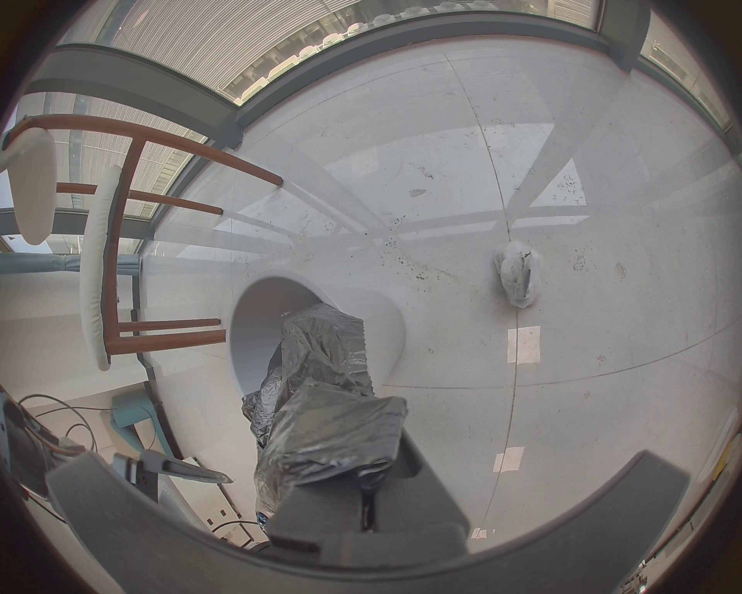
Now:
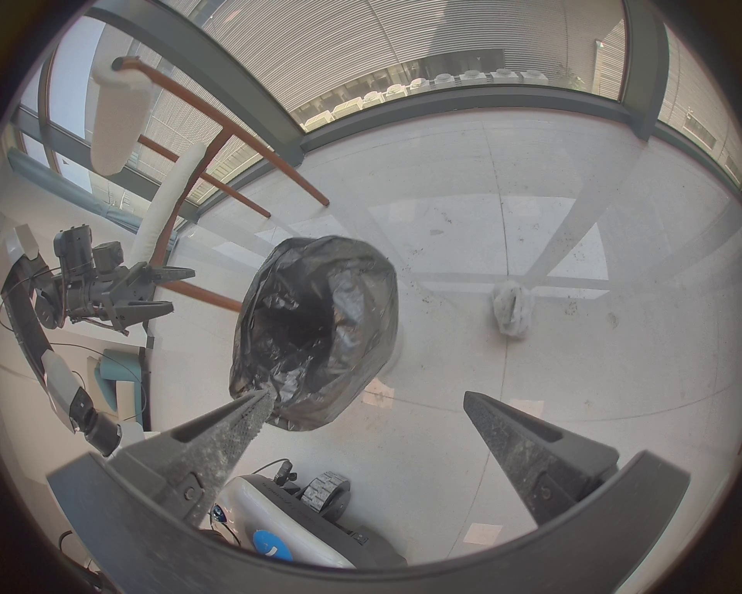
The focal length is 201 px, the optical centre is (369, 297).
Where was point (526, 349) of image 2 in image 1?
[537, 314]
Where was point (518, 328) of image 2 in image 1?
[531, 300]
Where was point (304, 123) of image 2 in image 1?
[239, 98]
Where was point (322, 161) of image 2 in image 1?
[264, 133]
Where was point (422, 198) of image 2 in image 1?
[391, 152]
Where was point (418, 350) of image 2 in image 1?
[422, 333]
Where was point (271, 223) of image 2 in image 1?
[226, 217]
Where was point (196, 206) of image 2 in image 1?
[147, 221]
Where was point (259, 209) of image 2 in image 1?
[208, 209]
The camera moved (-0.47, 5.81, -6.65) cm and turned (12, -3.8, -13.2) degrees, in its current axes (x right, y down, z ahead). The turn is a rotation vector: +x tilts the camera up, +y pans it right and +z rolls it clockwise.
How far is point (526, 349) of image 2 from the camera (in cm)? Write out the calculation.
Same point in image 1: (537, 314)
Lens distortion: too large to triangulate
Depth by eye ≈ 32.1 cm
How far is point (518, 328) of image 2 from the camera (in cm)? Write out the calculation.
Same point in image 1: (531, 300)
Lens distortion: too large to triangulate
Depth by eye ≈ 29.6 cm
